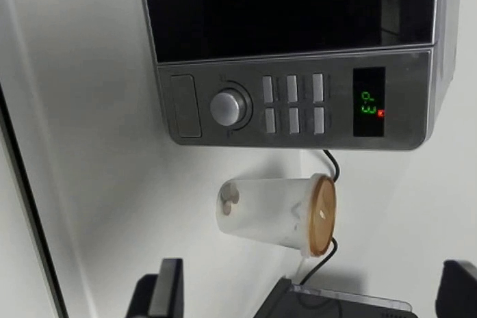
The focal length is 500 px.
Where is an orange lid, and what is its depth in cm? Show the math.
Position in the image: (324, 215)
Opposite edges: (319, 255), (325, 175)
Size in the image = √((325 - 319)² + (255 - 175)²) = 80 px
True size ≈ 9.0 cm
Distance from the camera = focal length × true size / size in the image = 500 × 9.0 / 80 = 56.2 cm
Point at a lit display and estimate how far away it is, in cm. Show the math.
Position in the image: (369, 102)
Opposite edges: (369, 67), (369, 137)
Size in the image = 137 - 67 = 70 px
True size ≈ 5.2 cm
Distance from the camera = focal length × true size / size in the image = 500 × 5.2 / 70 = 37.1 cm
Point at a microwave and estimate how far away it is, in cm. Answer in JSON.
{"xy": [290, 19], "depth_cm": 37.8}
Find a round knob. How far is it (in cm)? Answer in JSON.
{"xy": [229, 108], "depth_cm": 42.1}
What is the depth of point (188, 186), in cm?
54.2
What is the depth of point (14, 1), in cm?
33.6
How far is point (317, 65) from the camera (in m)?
0.38
